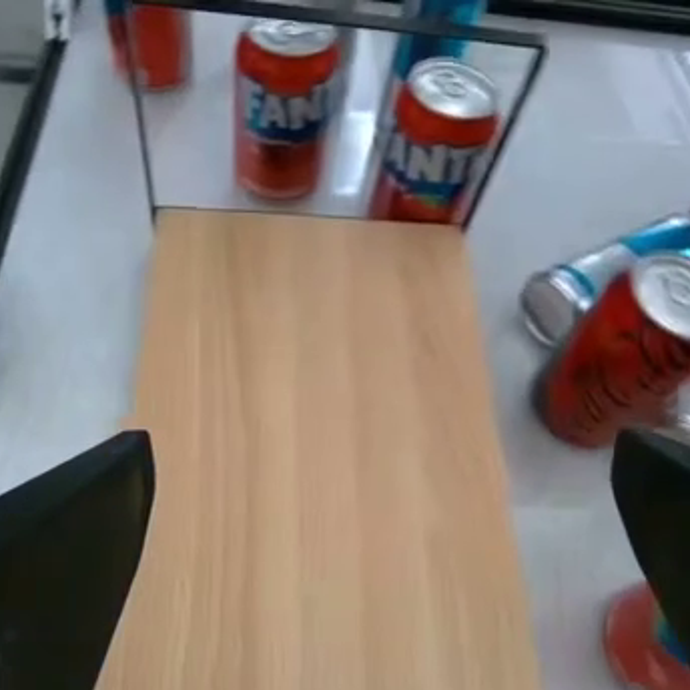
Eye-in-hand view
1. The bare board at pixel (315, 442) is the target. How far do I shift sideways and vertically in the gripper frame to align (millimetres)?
Left: 14 millimetres; down: 102 millimetres
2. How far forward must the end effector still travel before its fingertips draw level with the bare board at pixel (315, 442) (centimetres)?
20.3 centimetres
